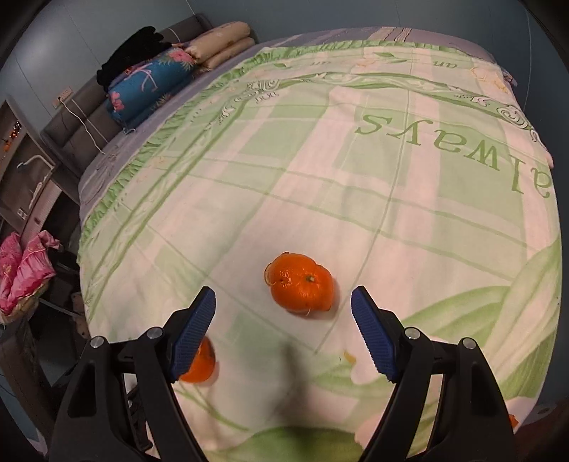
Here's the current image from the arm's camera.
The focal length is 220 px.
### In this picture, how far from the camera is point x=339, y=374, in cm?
Approximately 14.4 centimeters.

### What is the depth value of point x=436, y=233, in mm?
Approximately 174 millimeters.

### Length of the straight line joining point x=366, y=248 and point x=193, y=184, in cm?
Looks like 31.0 centimeters.

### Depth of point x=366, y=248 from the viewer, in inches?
Estimated at 7.8 inches.

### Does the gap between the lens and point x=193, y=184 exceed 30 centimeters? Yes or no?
Yes.

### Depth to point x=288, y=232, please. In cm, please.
Looks like 23.8 centimeters.

